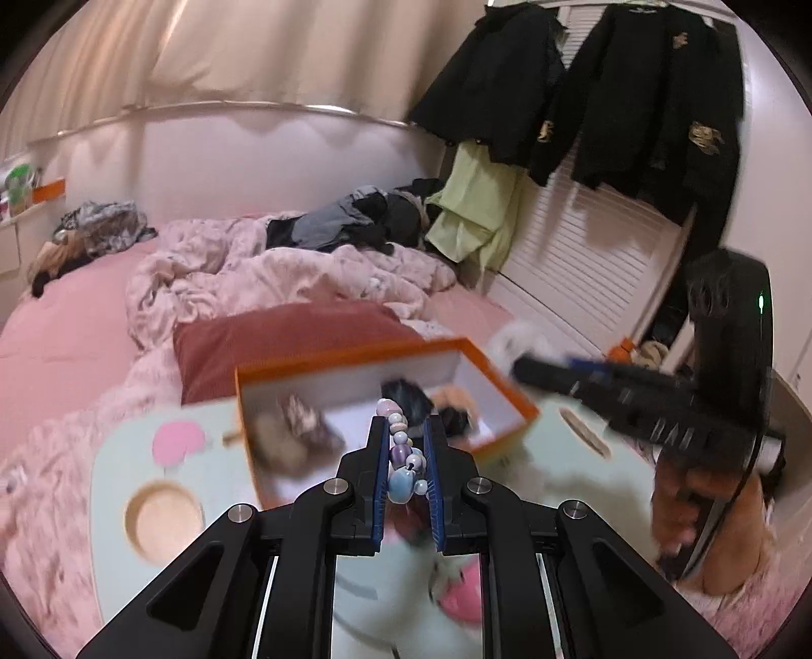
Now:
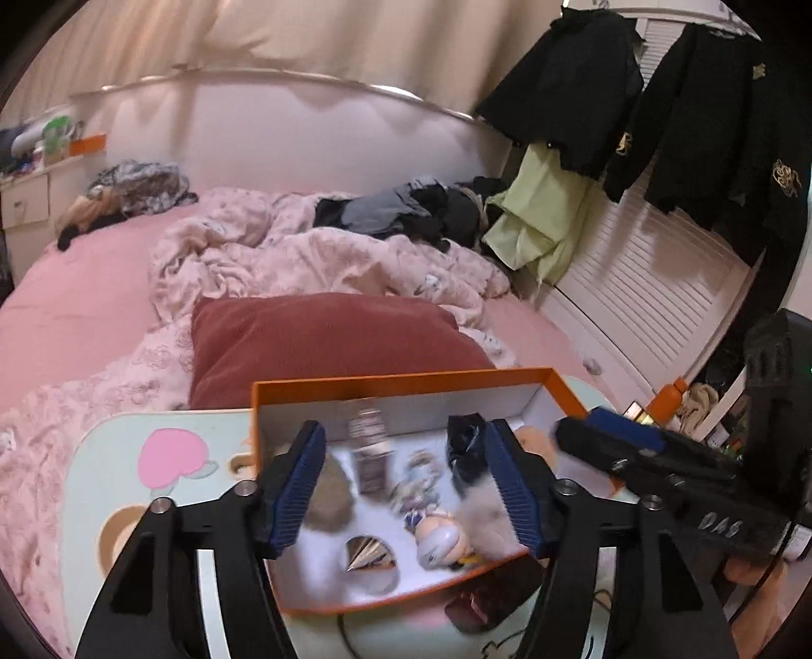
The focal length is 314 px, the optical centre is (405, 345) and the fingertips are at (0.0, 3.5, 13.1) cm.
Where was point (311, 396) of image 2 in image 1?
[280, 377]
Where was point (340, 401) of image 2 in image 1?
[299, 378]
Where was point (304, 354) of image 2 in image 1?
[270, 353]
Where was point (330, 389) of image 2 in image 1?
[294, 370]
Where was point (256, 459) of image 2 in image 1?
[244, 431]
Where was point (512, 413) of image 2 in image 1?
[440, 377]
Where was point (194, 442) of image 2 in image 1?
[192, 428]
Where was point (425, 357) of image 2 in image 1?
[366, 344]
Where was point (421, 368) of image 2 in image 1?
[360, 348]
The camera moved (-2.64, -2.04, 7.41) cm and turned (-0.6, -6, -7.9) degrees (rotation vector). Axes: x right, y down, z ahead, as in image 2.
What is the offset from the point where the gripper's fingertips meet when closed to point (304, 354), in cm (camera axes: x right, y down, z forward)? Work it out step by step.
Same point in image 1: (270, 353)
Lens distortion: too large to triangulate
Depth by eye ≈ 25.2 cm
Right of the camera ≈ -8.4 cm
Down from the camera ≈ 0.8 cm
From the fingertips = (right, down, depth) − fingertips = (-8.4, 0.8, 25.2) − (0.0, 3.5, 13.1) = (-8.4, -2.7, 12.1) cm
Is that point where the fingertips would close? no
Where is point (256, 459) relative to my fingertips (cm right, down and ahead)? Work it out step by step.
Same point in image 1: (244, 431)
Lens distortion: too large to triangulate
Depth by eye ≈ 12.5 cm
Right of the camera ≈ -6.8 cm
Down from the camera ≈ 5.2 cm
From the fingertips = (right, down, depth) − fingertips = (-6.8, 5.2, 12.5) − (0.0, 3.5, 13.1) = (-6.8, 1.7, -0.6) cm
Is that point where the fingertips would close? no
